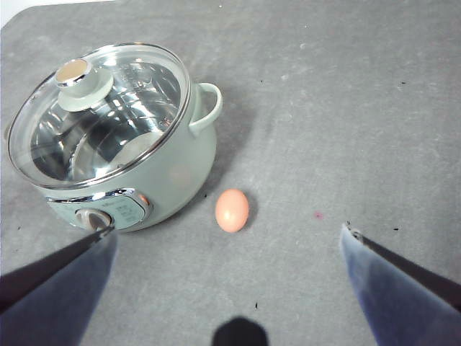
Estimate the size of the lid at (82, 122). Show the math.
True size ≈ 23.9 cm
Edge pixels: (11, 159), (186, 71)
Size in the image = √((186 - 11)² + (159 - 71)²) = 196 px
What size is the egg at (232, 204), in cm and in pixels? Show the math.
True size ≈ 5.5 cm
Edge pixels: (232, 189), (232, 232)
Size in the image = 232 - 189 = 43 px
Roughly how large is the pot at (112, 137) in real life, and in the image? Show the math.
True size ≈ 24.2 cm
Edge pixels: (59, 214), (178, 59)
Size in the image = √((178 - 59)² + (214 - 59)²) = 195 px
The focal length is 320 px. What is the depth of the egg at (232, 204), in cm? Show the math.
Depth = focal length × true size / size in the image = 320 × 5.5 / 43 = 40.9 cm
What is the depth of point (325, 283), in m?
0.37
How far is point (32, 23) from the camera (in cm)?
87.0
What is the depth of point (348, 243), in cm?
12.9
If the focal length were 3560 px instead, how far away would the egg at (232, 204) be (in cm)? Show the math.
Depth = focal length × true size / size in the image = 3560 × 5.5 / 43 = 455.3 cm
